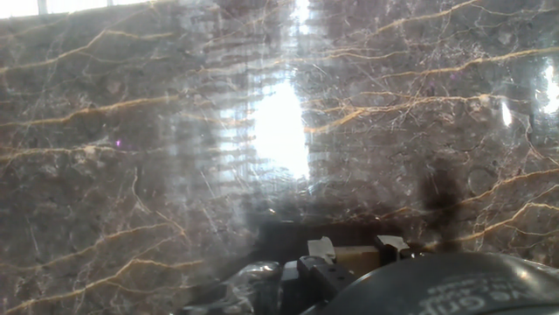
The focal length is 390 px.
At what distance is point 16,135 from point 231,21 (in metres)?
0.154

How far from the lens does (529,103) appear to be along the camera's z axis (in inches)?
10.29

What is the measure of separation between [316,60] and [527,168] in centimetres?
15.5

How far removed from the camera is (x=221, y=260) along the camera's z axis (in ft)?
0.827

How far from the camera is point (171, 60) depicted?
255mm

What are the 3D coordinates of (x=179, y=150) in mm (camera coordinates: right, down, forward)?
(-68, -7, 253)

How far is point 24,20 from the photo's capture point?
25.3 cm

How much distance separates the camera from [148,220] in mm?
251

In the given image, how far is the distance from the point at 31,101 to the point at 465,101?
0.279 metres

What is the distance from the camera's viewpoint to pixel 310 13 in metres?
0.259

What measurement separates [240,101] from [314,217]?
0.291 feet

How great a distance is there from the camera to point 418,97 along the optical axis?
259mm

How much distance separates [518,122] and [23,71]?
0.321 meters

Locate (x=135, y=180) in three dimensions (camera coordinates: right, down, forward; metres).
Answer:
(-0.095, 0.013, 0.251)

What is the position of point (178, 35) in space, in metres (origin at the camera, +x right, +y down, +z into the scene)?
(-0.069, -0.080, 0.256)

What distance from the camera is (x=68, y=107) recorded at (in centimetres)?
25.1

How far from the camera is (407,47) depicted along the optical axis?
26.0 cm

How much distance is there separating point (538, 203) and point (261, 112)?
7.50 inches
